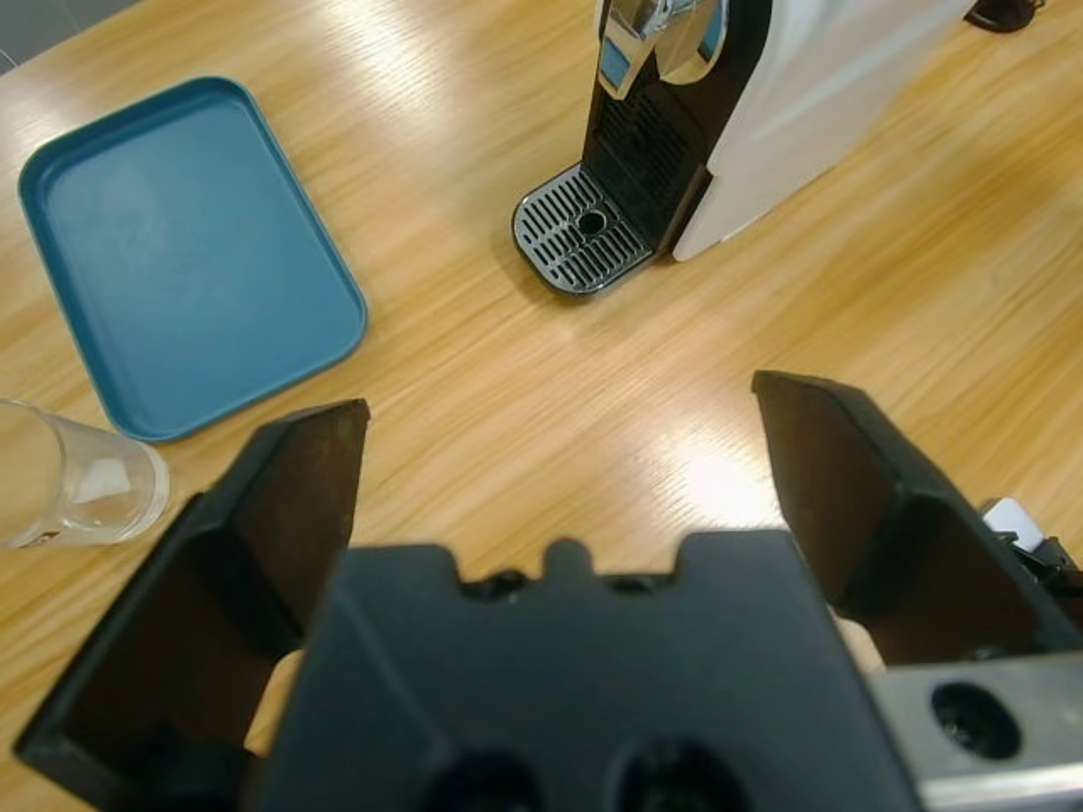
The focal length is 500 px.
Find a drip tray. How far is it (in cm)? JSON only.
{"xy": [572, 232], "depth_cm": 34.5}
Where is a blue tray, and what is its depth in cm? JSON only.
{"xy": [205, 286], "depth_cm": 33.5}
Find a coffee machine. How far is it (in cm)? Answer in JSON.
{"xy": [728, 102], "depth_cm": 22.0}
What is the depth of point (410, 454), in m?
0.329
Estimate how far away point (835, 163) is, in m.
0.384
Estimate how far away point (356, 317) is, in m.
0.340
